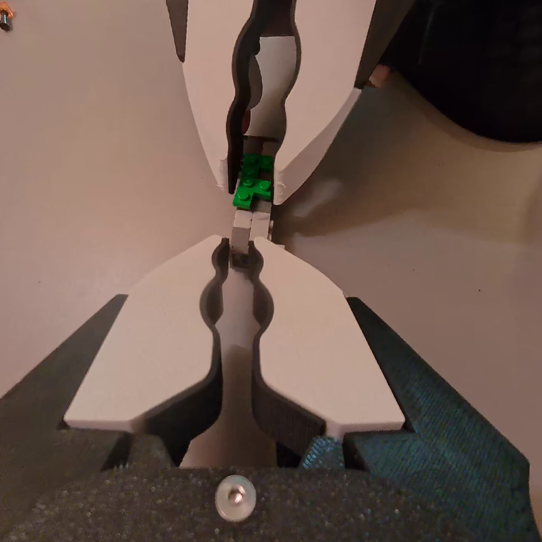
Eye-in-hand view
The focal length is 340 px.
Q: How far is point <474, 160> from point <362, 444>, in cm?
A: 17.6
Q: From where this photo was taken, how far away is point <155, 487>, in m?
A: 0.049
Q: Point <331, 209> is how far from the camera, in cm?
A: 18.0
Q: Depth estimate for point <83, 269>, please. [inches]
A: 6.8
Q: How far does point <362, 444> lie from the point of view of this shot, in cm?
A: 6.2
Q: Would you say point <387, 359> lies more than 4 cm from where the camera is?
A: Yes
